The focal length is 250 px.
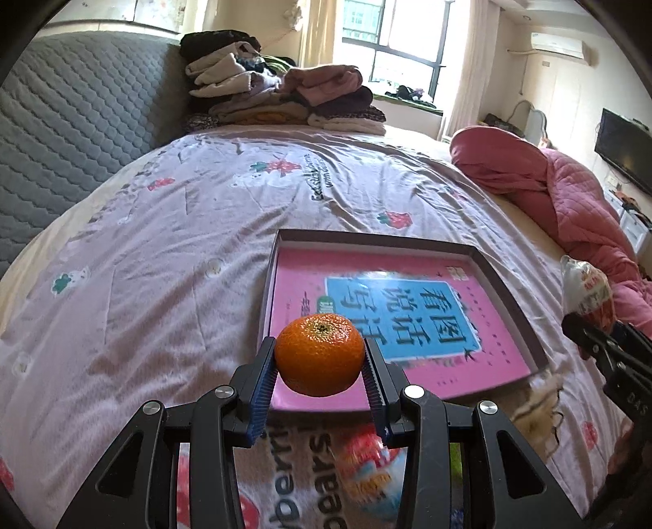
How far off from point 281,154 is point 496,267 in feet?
1.835

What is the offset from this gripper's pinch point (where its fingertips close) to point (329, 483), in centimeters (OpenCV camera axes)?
(0.5, 11.0, 0.5)

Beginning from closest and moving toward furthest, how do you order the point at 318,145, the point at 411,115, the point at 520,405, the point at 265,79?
the point at 520,405 < the point at 318,145 < the point at 265,79 < the point at 411,115

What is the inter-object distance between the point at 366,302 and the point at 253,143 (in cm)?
63.0

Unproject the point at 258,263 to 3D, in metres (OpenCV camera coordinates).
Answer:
(-0.078, -0.019, 0.301)

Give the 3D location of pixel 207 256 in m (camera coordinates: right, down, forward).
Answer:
(-0.143, -0.028, 0.290)

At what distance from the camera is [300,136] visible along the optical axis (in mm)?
744

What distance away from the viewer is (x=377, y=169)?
1.950ft

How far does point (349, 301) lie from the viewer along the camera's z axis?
0.272 meters

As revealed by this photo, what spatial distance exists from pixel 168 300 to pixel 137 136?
0.827m

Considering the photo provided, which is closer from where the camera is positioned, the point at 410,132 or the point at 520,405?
the point at 520,405

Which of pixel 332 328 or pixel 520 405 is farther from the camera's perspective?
pixel 520 405

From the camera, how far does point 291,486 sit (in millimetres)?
131

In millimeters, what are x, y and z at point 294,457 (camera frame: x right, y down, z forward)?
(-20, 130, 150)

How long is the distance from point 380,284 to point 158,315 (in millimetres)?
253

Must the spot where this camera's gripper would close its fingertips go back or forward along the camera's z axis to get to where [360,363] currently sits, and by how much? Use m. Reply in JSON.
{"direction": "back", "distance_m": 0.031}

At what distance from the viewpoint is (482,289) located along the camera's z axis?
1.013 ft

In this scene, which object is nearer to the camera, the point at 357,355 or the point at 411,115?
the point at 357,355

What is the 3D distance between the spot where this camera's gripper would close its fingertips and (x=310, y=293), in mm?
148

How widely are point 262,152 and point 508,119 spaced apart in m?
3.348

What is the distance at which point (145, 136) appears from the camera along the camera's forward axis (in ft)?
2.156

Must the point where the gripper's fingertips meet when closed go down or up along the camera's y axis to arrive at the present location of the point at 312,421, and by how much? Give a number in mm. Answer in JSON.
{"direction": "down", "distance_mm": 72}

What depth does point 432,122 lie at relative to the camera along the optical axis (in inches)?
91.88

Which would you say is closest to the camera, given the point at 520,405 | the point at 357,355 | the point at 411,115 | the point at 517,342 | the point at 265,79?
the point at 357,355

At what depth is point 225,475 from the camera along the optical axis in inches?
1.66

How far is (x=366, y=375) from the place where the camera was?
95 millimetres

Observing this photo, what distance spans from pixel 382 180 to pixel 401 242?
0.901 feet
